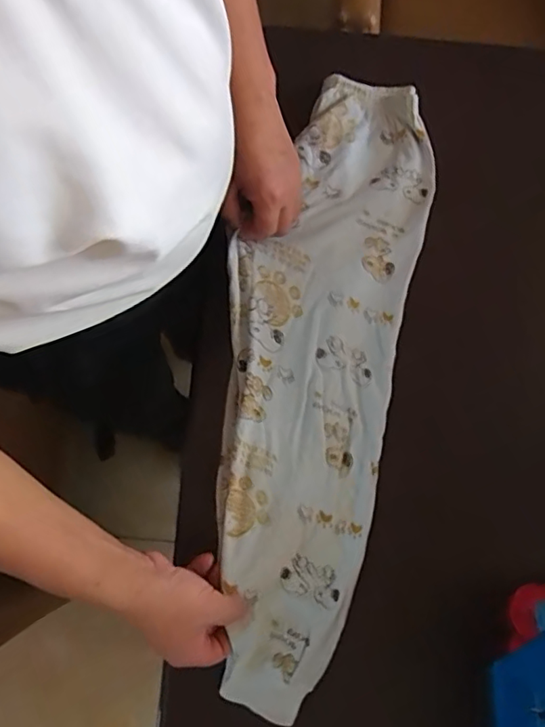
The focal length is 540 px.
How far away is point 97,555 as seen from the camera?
1.418 feet

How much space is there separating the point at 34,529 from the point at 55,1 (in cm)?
33.8

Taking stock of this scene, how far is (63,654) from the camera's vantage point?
1.31m

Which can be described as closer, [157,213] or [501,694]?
[157,213]

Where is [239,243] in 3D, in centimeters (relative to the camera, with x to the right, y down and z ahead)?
(-3.5, -13.3, 62.4)

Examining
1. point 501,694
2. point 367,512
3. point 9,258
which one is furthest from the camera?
point 367,512

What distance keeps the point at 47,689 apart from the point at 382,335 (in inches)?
49.01

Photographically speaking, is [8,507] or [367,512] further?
[367,512]

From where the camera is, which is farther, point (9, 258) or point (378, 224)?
point (378, 224)

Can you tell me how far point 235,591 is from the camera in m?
0.51

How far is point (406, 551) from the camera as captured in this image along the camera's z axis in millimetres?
811

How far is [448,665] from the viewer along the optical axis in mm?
702

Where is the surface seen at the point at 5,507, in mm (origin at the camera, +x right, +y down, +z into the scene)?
(-198, 109, 409)

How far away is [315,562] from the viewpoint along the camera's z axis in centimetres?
53.8

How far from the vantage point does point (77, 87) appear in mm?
259

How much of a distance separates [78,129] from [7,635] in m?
0.73

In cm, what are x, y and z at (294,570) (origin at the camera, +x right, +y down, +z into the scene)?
(2.3, 21.1, 53.3)

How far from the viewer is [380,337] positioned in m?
0.62

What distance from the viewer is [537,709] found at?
445 mm

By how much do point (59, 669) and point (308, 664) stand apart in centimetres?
105.8

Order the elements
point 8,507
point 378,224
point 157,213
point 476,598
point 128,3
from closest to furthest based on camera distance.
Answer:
point 128,3 → point 157,213 → point 8,507 → point 378,224 → point 476,598

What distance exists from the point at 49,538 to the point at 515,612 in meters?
0.44

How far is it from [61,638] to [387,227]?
1.28 metres
